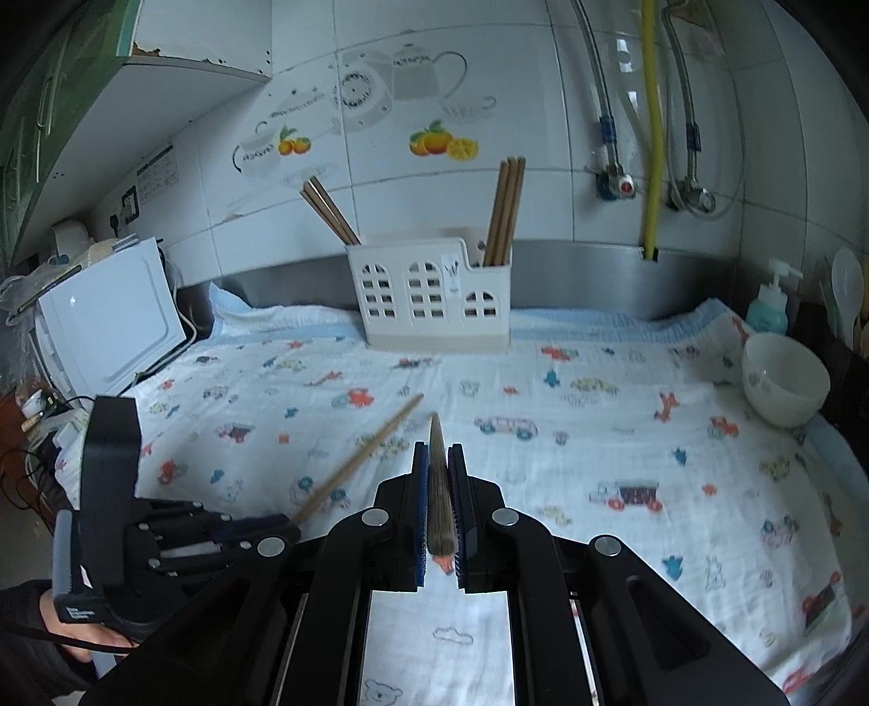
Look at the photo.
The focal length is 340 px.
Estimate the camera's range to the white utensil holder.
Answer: I'd say 0.380 meters.
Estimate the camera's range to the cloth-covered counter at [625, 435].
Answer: I'd say 0.254 meters.
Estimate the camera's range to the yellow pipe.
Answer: I'd say 0.298 meters.
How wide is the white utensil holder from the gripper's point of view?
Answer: 0.188 meters, roughly.
